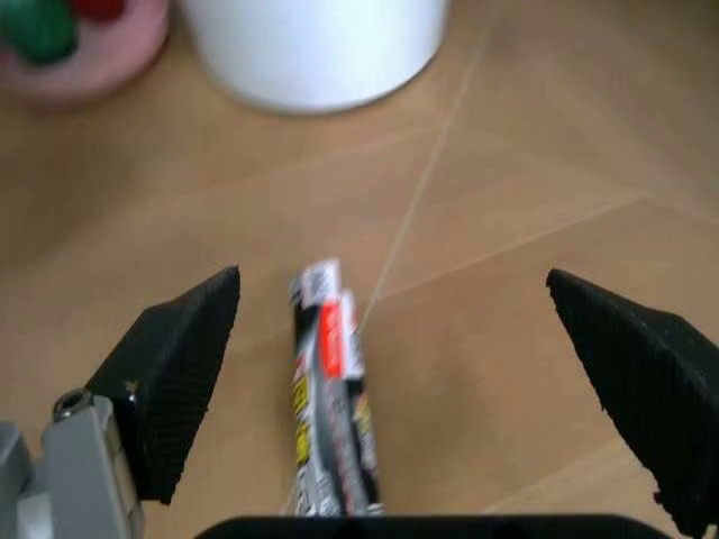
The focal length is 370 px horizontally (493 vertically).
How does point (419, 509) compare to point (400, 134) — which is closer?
point (419, 509)

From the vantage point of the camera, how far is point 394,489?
24.6 centimetres

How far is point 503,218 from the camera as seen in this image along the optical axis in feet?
1.136

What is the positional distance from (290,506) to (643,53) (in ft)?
1.892

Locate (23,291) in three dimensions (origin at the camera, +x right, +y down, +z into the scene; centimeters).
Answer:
(-30.2, 1.4, 32.5)

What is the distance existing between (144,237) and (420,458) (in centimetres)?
29.6

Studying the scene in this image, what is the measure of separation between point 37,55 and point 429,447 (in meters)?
0.581

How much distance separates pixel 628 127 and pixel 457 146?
0.197m

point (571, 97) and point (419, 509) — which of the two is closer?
point (419, 509)

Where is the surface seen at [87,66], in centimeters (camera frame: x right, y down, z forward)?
(-34.4, -19.8, 45.9)

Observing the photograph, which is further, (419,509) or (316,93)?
(316,93)

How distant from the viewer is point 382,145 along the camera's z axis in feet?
1.296

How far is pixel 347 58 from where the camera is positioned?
1.240ft

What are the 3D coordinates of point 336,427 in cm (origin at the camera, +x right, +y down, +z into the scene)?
(-1.1, 7.4, 22.7)

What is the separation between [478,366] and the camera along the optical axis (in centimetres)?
28.2

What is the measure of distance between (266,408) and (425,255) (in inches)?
6.64

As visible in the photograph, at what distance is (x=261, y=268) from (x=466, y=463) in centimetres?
20.8

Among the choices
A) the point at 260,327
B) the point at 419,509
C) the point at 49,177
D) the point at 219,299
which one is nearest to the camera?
the point at 219,299

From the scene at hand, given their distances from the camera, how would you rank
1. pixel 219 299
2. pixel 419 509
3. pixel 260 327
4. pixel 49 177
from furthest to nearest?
1. pixel 49 177
2. pixel 260 327
3. pixel 419 509
4. pixel 219 299

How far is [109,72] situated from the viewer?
0.440 metres

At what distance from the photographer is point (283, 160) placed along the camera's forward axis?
0.388 m

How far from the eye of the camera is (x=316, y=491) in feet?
0.690

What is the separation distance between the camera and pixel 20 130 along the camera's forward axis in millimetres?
425
